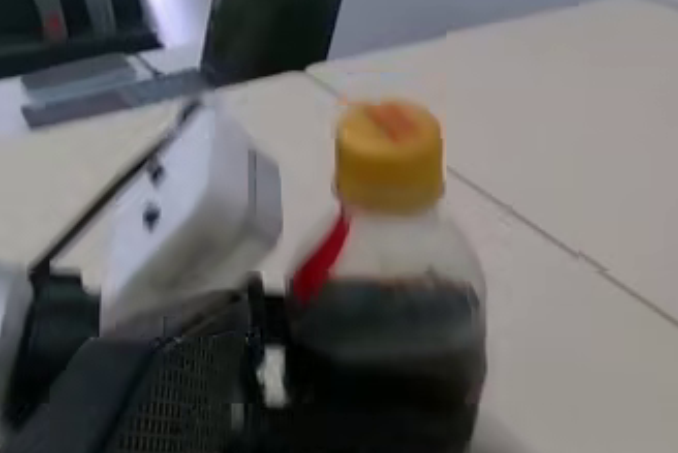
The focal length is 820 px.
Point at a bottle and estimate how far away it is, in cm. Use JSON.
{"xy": [375, 257], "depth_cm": 23.8}
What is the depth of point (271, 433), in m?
0.245
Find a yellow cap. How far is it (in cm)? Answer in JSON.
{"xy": [389, 143], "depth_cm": 22.6}
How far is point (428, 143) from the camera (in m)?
0.228
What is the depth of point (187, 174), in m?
0.201
